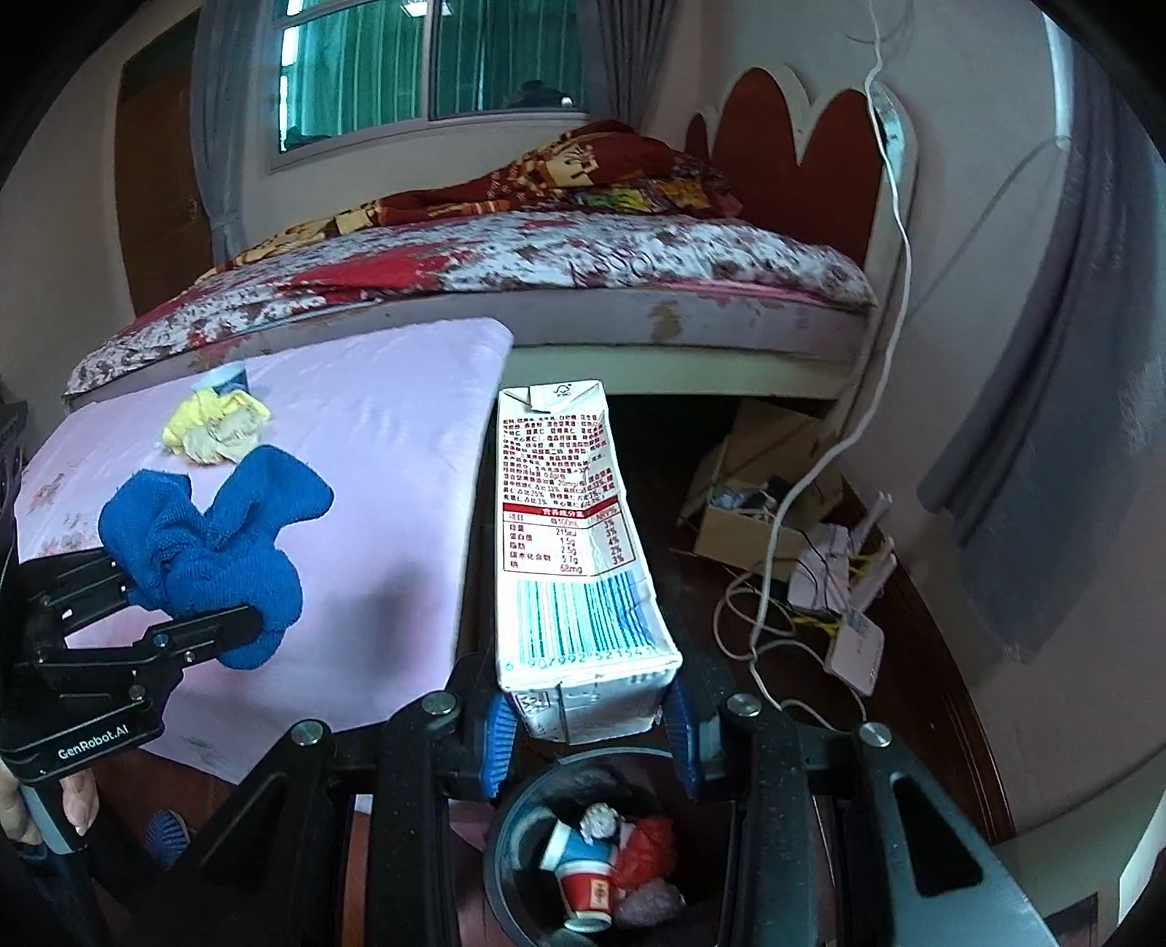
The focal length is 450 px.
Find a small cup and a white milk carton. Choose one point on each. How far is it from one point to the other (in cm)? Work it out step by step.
Small cup: at (227, 380), depth ≈ 38.9 cm
White milk carton: at (576, 545), depth ≈ 10.4 cm
Difference in the image plane ≈ 45.3 cm
Depth difference = 38.9 - 10.4 = 28.5 cm
Distance = √(difference in the image plane² + depth difference²) = √(45.3² + 28.5²) = 53.5 cm
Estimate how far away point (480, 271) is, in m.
0.599
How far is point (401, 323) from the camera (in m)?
0.622
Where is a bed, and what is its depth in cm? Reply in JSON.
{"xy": [509, 269], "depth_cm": 60.5}
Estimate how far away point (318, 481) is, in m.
0.173
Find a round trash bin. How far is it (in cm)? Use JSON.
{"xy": [509, 861], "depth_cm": 31.0}
